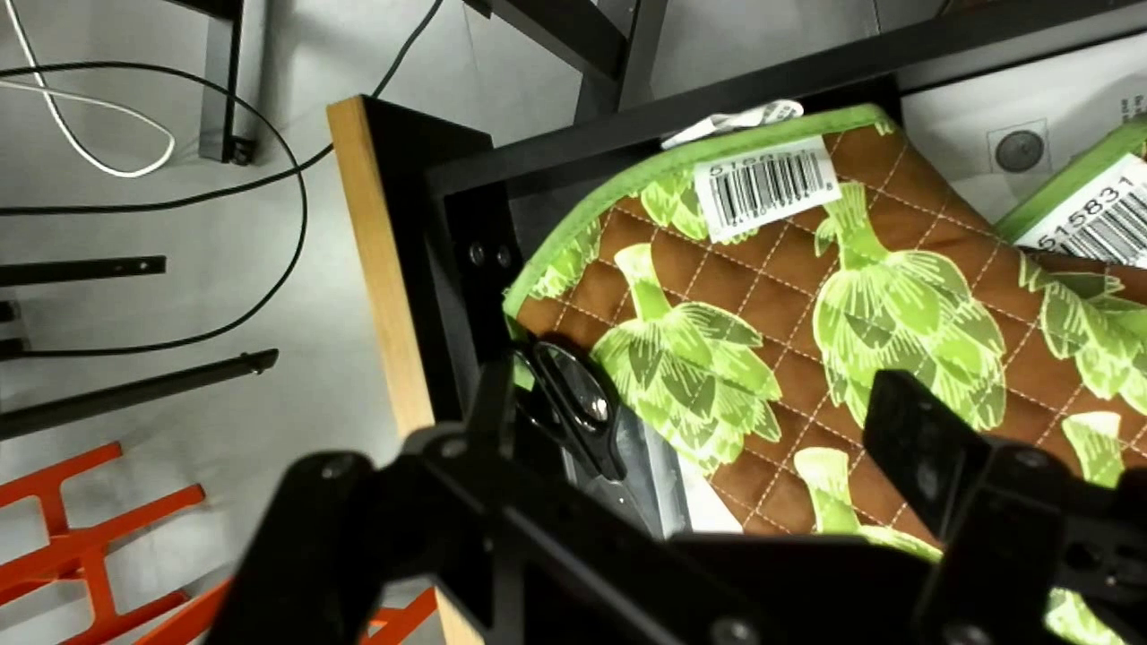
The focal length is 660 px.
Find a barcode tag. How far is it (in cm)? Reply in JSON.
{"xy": [763, 184], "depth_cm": 24.2}
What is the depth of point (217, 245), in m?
1.348
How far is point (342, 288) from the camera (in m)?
1.254
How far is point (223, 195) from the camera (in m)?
1.323
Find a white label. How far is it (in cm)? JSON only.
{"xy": [778, 110], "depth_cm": 24.0}
